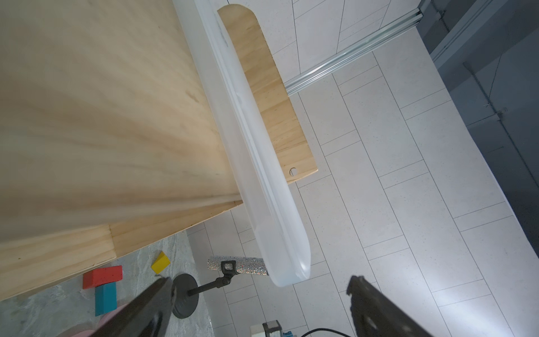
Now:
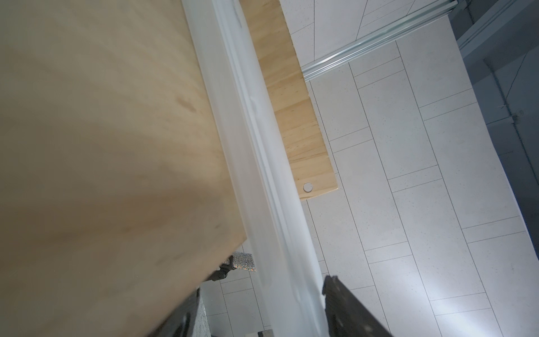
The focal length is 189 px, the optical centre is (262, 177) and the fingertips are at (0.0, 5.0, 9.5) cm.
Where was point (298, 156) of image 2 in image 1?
[283, 146]
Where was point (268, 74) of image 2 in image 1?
[254, 82]
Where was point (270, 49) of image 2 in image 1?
[254, 63]
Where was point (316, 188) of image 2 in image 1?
[300, 171]
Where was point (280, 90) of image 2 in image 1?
[265, 94]
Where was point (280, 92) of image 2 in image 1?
[265, 96]
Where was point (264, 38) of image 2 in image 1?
[248, 54]
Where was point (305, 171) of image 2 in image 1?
[290, 158]
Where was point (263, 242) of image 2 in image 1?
[254, 202]
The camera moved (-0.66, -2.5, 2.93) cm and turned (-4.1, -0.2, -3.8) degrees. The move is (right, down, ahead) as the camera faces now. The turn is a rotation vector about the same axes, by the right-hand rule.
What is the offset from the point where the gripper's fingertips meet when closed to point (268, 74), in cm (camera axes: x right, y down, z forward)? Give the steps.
Match in image 1: (254, 82)
Lens distortion: small, but non-square pixels can throw off triangulation
Depth ≈ 16.8 cm
Right of the camera ≈ 0.6 cm
Down from the camera ≈ -8.6 cm
Offset = (right, down, depth) - fingertips = (0.6, -8.6, 16.8) - (0.0, 5.0, 9.5) = (0.6, -13.6, 7.3) cm
Between the fingers? no
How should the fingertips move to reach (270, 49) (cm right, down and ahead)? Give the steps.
Match in image 1: (254, 63)
Lens distortion: small
Corrected for the turn = (254, 63) rotated by (4.1, 0.2, 3.8) degrees = (263, 43)
Parallax in x = 263 - 270 = -7 px, too small to triangulate
Depth ≈ 16.7 cm
Right of the camera ≈ 0.8 cm
Down from the camera ≈ -10.6 cm
Offset = (right, down, depth) - fingertips = (0.8, -10.6, 16.7) - (0.0, 5.0, 9.5) = (0.8, -15.6, 7.2) cm
Between the fingers? no
